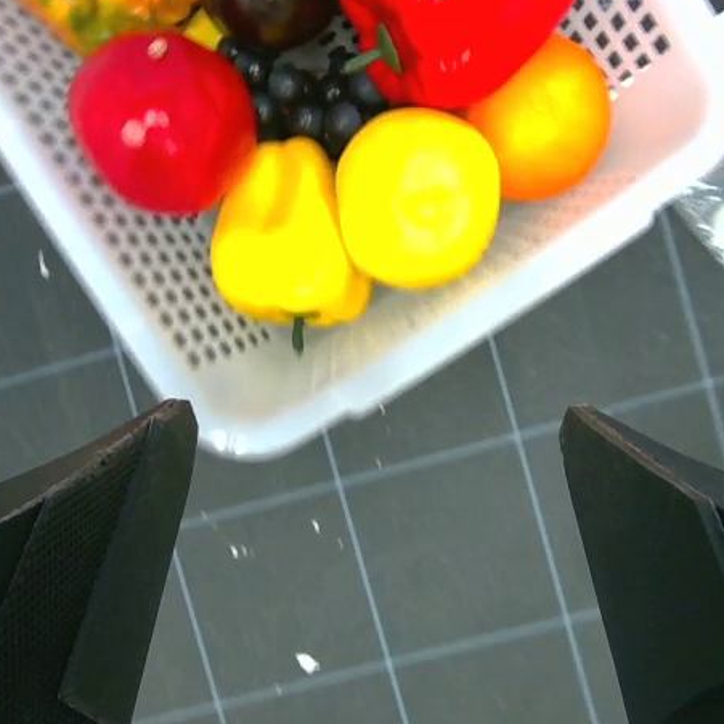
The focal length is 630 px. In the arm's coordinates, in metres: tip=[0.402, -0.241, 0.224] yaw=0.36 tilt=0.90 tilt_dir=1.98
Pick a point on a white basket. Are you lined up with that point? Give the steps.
White basket: pixel (360, 374)
Where the gripper would land, going straight down: (396, 395)
Gap right in the image ≈ -0.014 m
Gap up in the image ≈ 0.008 m
Image right, in the arm's axes = (cos(yaw), sin(yaw)) = (cos(0.36), sin(0.36)) = (0.936, 0.352)
Image up, in the arm's axes = (-sin(yaw), cos(yaw)) = (-0.352, 0.936)
Move = gap right · image right + gap up · image up = -0.014 · (0.936, 0.352) + 0.008 · (-0.352, 0.936) = (-0.016, 0.003) m
New position = tip + move = (0.402, -0.241) + (-0.016, 0.003) = (0.386, -0.238) m
Distance to move = √((-0.016)² + 0.003²) = 0.016 m
Lined up (within 0.02 m)? 0.016 < 0.02, so yes
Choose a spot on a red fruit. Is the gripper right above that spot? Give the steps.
Red fruit: pixel (159, 117)
Where the gripper would land, going straight down: (396, 395)
Gap right in the image ≈ -0.091 m
Gap up in the image ≈ 0.107 m
Image right, in the arm's axes = (cos(yaw), sin(yaw)) = (cos(0.36), sin(0.36)) = (0.936, 0.352)
Image up, in the arm's axes = (-sin(yaw), cos(yaw)) = (-0.352, 0.936)
Move = gap right · image right + gap up · image up = -0.091 · (0.936, 0.352) + 0.107 · (-0.352, 0.936) = (-0.123, 0.068) m
New position = tip + move = (0.402, -0.241) + (-0.123, 0.068) = (0.279, -0.173) m
Distance to move = √((-0.123)² + 0.068²) = 0.141 m
Lined up (within 0.02 m)? 0.141 ≥ 0.02, so no
